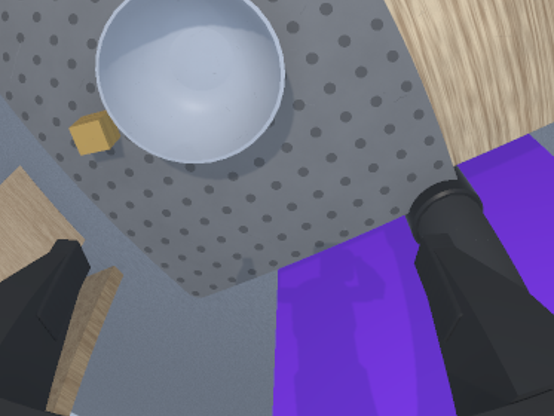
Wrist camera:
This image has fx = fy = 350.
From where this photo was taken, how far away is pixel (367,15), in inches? Maybe 10.2 inches.
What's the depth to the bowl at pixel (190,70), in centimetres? Maybe 29.1 centimetres.
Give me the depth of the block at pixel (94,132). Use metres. Somewhere near 0.303 metres.
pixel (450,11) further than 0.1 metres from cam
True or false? true
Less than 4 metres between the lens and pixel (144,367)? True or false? true
